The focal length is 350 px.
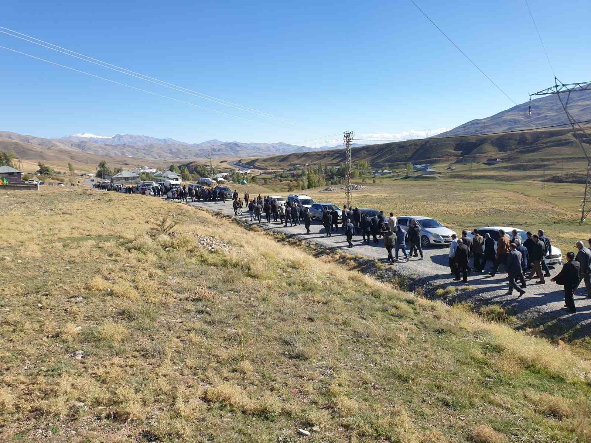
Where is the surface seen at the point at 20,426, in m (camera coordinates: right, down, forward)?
(-3.57, 2.65, 4.55)

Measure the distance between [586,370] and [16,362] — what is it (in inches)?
406

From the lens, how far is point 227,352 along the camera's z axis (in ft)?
22.3

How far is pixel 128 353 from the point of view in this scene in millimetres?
6637

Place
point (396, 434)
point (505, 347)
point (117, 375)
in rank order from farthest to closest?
point (505, 347), point (117, 375), point (396, 434)

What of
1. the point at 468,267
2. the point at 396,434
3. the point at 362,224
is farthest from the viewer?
the point at 362,224

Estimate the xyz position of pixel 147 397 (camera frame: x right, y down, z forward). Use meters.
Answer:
(-2.23, 2.65, 5.27)

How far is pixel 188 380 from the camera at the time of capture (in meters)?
5.85

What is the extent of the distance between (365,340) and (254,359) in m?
2.53

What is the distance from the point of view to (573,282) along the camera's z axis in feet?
29.5

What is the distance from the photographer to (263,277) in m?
12.0

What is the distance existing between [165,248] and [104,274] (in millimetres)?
3676

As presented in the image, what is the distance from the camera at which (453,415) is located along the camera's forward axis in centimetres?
514

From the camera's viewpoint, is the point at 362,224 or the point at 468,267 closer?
the point at 468,267

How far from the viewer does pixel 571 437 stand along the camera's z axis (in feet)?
15.0

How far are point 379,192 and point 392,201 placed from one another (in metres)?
18.9

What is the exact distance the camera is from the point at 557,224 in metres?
28.7

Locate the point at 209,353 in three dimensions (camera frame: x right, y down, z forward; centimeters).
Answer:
(-166, 255, 680)

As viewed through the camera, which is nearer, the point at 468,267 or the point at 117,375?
the point at 117,375

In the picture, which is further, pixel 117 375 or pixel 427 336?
pixel 427 336

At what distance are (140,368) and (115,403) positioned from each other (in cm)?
98

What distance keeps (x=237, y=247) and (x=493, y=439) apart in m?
12.3

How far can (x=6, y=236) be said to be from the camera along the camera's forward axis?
15906 millimetres
